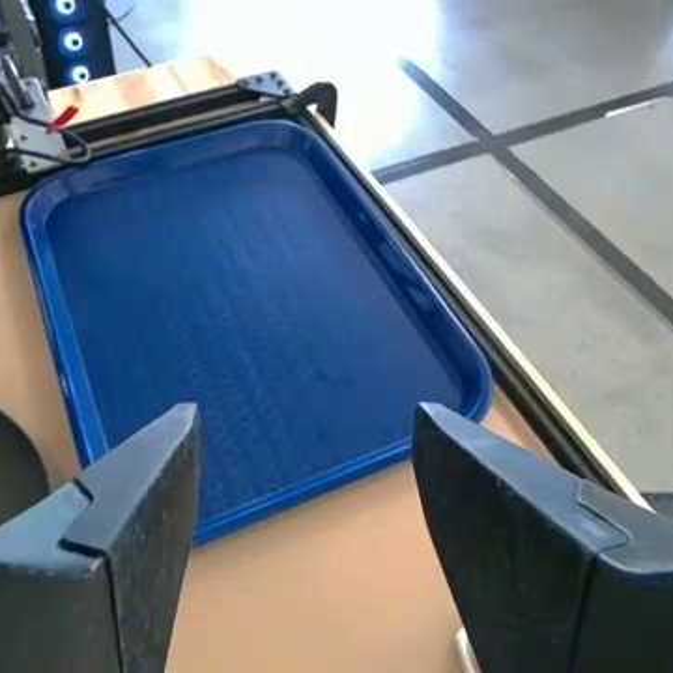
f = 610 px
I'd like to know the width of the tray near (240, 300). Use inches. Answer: 14.2
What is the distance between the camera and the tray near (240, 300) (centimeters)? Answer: 61.2
